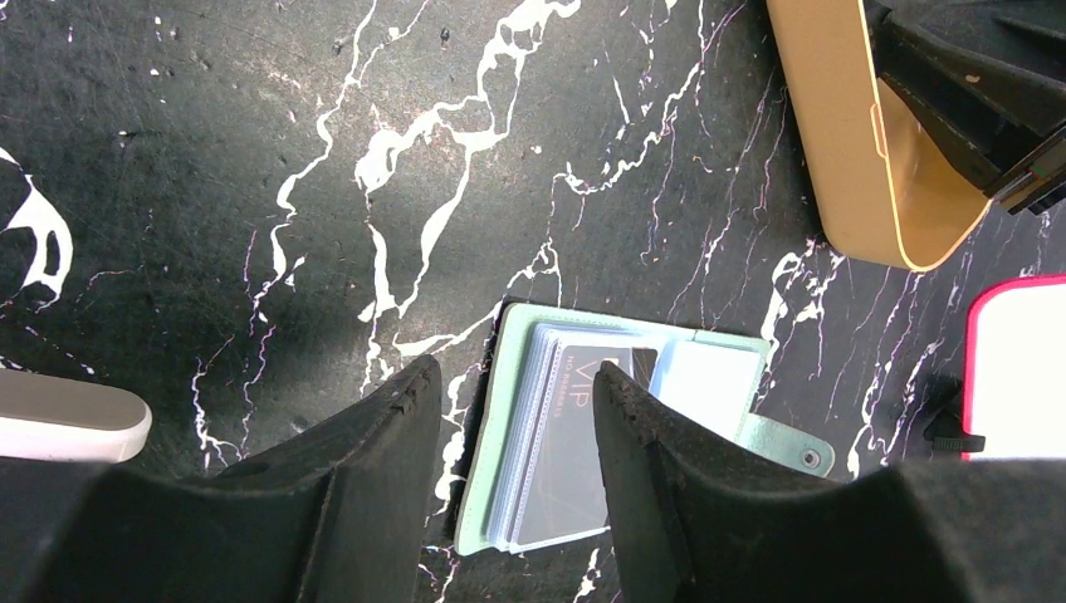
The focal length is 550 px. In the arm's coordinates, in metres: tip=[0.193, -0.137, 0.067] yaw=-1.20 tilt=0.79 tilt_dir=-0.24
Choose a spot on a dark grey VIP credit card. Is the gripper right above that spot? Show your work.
Dark grey VIP credit card: pixel (565, 496)
Spot straight below the gripper: (440, 322)
Error right in the image ≈ 0.046 m
Error up in the image ≈ -0.078 m
Image right, in the arm's axes = (cos(yaw), sin(yaw)) = (cos(-1.20), sin(-1.20)) = (0.362, -0.932)
Image up, in the arm's axes = (-sin(yaw), cos(yaw)) = (0.932, 0.362)
Move = error right * image right + error up * image up = 0.046 * (0.362, -0.932) + (-0.078) * (0.932, 0.362) = (-0.056, -0.071) m
New position = tip + move = (0.193, -0.137) + (-0.056, -0.071) = (0.137, -0.208) m
Length of the move = sqrt((-0.056)^2 + (-0.071)^2) = 0.090 m
Lined up (within 0.02 m)? 0.090 >= 0.02, so no
